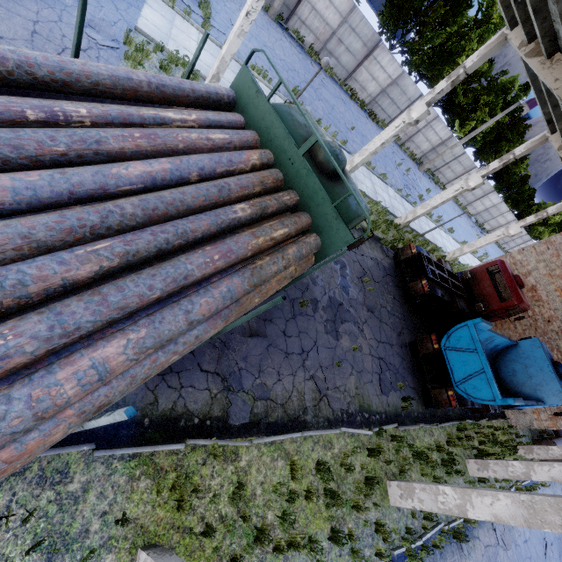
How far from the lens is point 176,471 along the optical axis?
516cm

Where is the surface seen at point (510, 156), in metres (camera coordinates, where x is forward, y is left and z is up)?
(13.62, -11.13, 6.02)

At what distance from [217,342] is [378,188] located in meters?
16.0

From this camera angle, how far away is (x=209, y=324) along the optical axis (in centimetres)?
305

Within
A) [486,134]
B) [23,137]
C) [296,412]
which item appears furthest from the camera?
[486,134]

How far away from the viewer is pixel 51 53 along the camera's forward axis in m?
6.89

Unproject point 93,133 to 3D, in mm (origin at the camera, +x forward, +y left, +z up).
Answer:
(2672, 1783, 1407)

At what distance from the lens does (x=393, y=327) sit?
12.5 m

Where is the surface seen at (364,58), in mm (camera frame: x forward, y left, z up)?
(21094, -6295, 16710)

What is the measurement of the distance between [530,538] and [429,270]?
1313 centimetres

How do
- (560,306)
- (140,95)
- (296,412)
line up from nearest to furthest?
(140,95), (296,412), (560,306)

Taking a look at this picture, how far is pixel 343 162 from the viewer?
559 centimetres

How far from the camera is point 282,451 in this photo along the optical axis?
6.67m

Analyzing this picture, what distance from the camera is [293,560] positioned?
5.86 metres

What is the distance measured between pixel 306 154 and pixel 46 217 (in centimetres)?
429

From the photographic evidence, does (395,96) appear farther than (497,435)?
Yes

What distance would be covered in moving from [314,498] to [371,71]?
26969 millimetres

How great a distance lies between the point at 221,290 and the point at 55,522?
4335mm

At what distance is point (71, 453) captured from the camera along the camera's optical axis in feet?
14.3

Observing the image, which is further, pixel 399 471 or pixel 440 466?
pixel 440 466

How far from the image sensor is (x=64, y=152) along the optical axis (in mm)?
2484

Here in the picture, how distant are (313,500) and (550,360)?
13467 millimetres

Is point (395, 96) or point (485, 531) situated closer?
point (485, 531)
